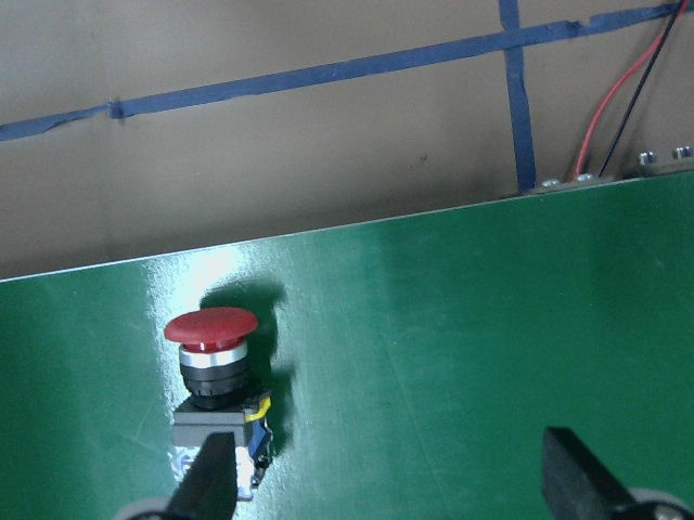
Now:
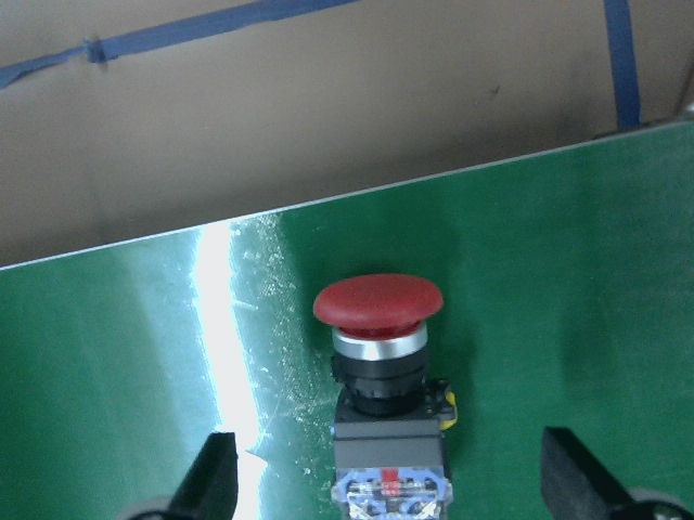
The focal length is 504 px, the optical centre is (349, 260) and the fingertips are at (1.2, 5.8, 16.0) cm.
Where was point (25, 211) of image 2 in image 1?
[49, 231]
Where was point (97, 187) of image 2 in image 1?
[108, 216]
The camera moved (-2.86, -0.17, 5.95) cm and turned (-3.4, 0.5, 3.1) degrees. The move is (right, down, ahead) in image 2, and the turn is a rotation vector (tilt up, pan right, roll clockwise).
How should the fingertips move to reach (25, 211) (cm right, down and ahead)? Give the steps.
In image 1: (49, 231)
Lens distortion: small
Without the rotation = (49, 231) rotated by (3.4, -0.5, -3.1) degrees = (40, 217)
Parallax in x = 40 - 25 = 15 px
Pixels from centre = 40 - 349 = -309 px
Depth = (focal length * move right - pixels from centre * move ahead) / parallax = (504 * (-2.86) - (-309) * 5.95) / 15 = (-1441.44 - (-1838.55)) / 15 = 397.11 / 15 = 26.5 cm
Right of the camera = (x - centre x) * depth / focal length = (25 - 349) * 26.5 / 504 = -17.0 cm
Down from the camera = (y - centre y) * depth / focal length = (211 - 260) * 26.5 / 504 = -2.6 cm
From the fingertips = (right, down, depth) - fingertips = (-17.0, -2.6, 26.5) - (1.2, 5.8, 16.0) = (-18.2, -8.4, 10.5) cm
Would the fingertips close on that exact spot? no
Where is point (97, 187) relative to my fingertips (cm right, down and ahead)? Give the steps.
In image 1: (108, 216)
Lens distortion: small, but there's too little parallax to triangulate reliably
Estimated depth ≈ 25.2 cm
Right of the camera = (x - centre x) * depth / focal length = (97 - 349) * 25.2 / 504 = -12.6 cm
Down from the camera = (y - centre y) * depth / focal length = (187 - 260) * 25.2 / 504 = -3.6 cm
From the fingertips = (right, down, depth) - fingertips = (-12.6, -3.6, 25.2) - (1.2, 5.8, 16.0) = (-13.8, -9.4, 9.2) cm
Would the fingertips close on that exact spot? no
